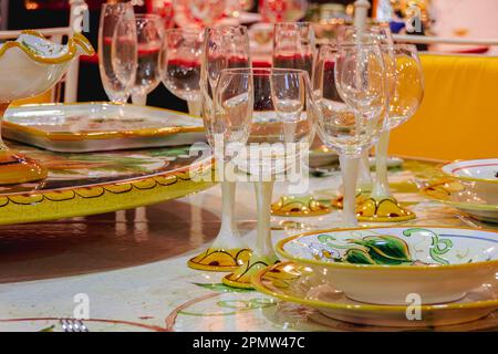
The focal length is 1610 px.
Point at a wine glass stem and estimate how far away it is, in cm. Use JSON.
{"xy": [263, 219], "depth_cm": 155.9}
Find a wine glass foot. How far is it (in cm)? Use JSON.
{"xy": [220, 259], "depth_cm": 162.4}
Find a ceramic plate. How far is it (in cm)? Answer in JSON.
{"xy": [100, 127], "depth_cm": 201.6}
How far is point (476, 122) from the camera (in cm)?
253.8
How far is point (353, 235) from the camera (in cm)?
151.9
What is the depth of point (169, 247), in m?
1.717
